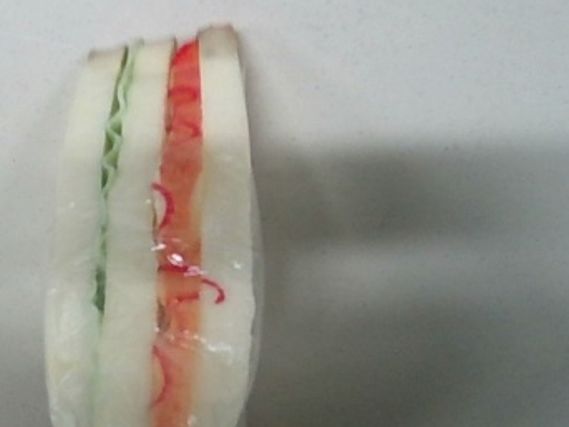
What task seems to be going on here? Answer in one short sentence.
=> The robot may be handling a wrapped sandwich, but the exact task isn't clear.
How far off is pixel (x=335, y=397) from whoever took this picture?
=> 9 in
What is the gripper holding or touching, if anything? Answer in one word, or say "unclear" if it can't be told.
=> Unclear
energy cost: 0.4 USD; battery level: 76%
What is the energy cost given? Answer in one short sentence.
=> The energy cost is 0.4 USD.
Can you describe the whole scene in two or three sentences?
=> A wrapped sandwich with white bread, a green leafy layer and a red-orange filling is on the left side of the view. Behind it is a plain, pale grey surface with a soft dark shadow on the right.
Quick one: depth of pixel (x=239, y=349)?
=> 5 in
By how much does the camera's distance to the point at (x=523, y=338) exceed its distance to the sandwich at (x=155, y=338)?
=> 4 in
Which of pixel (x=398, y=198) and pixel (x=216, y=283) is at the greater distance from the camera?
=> Pixel (x=398, y=198)
